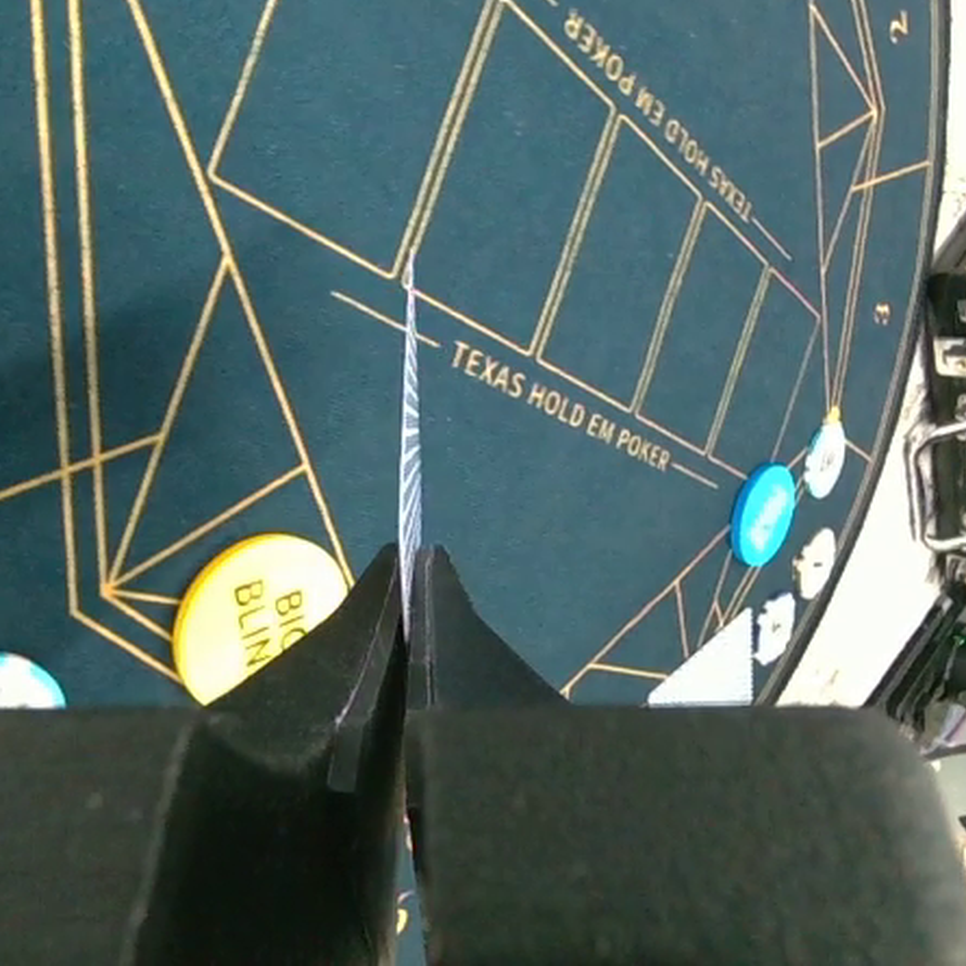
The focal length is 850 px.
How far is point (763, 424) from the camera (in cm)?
39.8
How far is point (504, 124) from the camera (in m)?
0.252
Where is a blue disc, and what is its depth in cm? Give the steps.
Location: (763, 511)
Edge pixels: (750, 566), (775, 464)
Apparent size = √((775 - 750)² + (566 - 464)²) = 105 px
True size ≈ 5.0 cm
Distance = focal length · true size / apparent size = 850 · 5.0 / 105 = 40.5 cm
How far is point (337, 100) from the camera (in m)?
0.213
